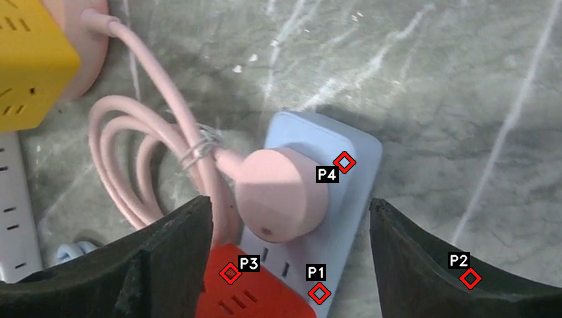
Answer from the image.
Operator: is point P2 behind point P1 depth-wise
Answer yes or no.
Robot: No
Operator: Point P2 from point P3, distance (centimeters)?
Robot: 11.3 centimeters
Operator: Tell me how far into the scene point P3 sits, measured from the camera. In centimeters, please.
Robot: 16.7 centimeters
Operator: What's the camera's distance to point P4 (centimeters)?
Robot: 15.5 centimeters
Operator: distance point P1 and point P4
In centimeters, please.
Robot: 6.3 centimeters
